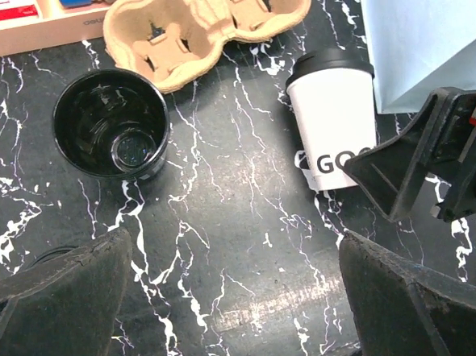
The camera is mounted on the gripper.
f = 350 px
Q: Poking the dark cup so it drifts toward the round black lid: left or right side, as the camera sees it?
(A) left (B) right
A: (A)
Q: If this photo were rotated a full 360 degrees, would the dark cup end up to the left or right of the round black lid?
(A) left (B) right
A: (A)
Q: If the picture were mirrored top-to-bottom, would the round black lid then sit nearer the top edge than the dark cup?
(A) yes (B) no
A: (B)
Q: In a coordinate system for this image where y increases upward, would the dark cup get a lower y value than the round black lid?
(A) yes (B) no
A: (A)
